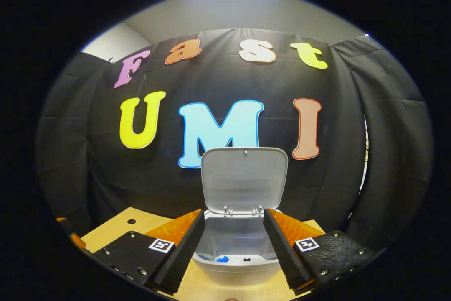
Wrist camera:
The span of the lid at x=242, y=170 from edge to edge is 7.6 in.
